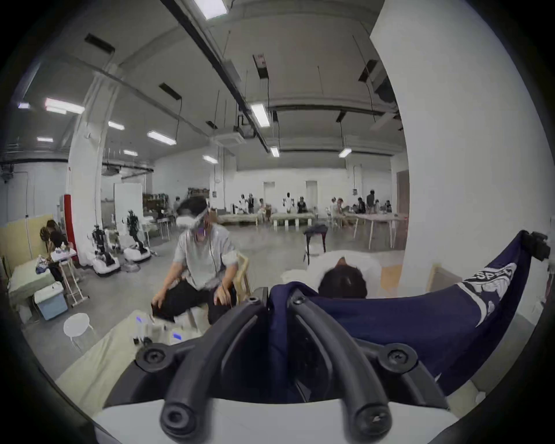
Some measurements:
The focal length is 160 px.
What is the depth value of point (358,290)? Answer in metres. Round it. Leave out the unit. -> 0.5
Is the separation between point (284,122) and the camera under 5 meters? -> no
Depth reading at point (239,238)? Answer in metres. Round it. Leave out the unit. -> 5.3
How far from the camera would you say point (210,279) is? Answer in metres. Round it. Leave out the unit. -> 1.1
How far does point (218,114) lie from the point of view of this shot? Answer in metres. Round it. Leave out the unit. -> 6.1
